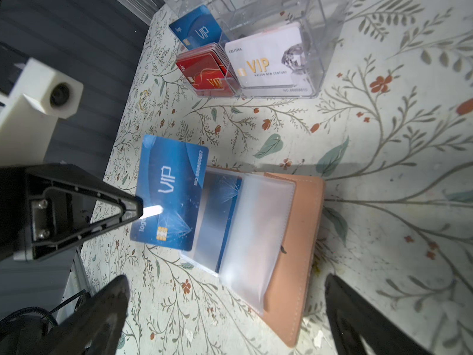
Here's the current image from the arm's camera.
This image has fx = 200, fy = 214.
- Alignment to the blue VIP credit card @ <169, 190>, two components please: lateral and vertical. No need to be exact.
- 5 cm to the left, 0 cm up
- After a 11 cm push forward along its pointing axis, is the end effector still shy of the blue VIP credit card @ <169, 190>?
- no
